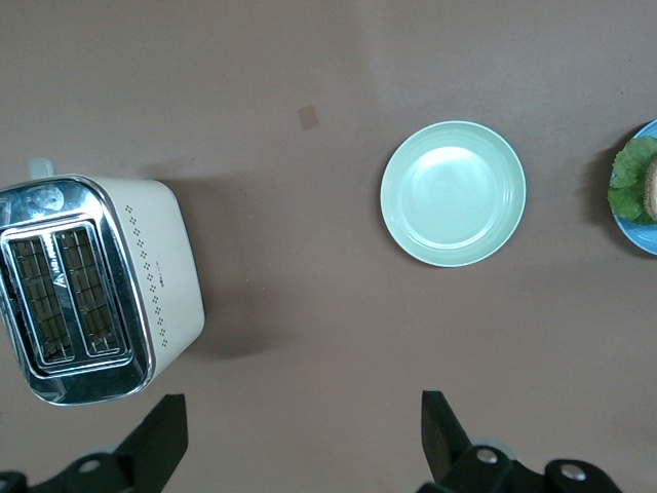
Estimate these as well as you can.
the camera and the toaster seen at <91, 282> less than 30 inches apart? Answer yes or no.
yes
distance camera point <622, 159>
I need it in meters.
~0.533 meters
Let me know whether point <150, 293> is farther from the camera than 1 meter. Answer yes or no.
no
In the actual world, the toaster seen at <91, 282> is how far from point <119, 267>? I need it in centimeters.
~5.1 centimeters
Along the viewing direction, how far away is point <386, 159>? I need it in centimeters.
~56.4 centimeters
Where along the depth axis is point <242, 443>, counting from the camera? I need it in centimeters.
~63.6 centimeters
